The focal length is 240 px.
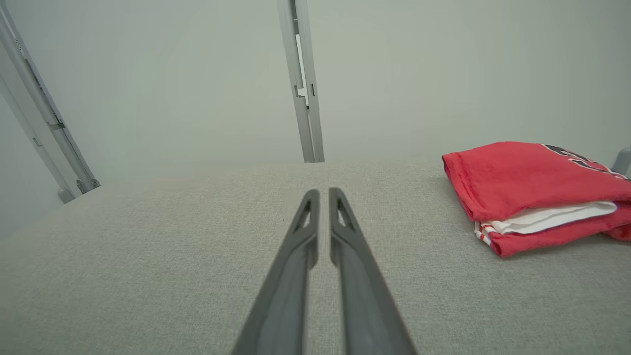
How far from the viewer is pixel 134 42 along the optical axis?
777 mm

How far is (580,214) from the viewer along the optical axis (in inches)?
9.47

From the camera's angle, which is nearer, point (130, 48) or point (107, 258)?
point (107, 258)

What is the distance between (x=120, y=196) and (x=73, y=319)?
0.319 metres

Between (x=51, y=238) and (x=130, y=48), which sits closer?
(x=51, y=238)

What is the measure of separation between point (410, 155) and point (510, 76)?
344 mm

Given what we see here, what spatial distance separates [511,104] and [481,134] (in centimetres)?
11.2

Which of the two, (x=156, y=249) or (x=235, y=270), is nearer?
(x=235, y=270)

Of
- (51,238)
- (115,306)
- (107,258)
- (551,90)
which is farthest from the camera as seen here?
(551,90)

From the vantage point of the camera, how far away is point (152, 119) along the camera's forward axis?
2.977 feet

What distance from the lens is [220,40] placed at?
74.2 centimetres

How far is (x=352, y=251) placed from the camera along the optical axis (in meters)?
0.072

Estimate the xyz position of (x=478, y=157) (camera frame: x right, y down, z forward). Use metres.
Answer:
(0.235, -0.028, 0.344)

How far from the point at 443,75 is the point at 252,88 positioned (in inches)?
23.00

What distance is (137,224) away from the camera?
0.394 metres

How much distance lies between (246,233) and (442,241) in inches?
9.69

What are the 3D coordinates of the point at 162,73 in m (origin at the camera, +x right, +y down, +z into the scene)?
(-0.516, -0.354, 0.816)

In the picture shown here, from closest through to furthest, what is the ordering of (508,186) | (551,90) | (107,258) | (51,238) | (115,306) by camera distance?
(115,306) → (508,186) → (107,258) → (51,238) → (551,90)

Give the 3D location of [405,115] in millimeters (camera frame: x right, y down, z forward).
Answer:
(286, -192, 755)

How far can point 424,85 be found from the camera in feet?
2.321

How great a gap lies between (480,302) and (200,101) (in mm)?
916

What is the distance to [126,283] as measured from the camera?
28.7 cm

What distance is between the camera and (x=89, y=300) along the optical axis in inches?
10.74
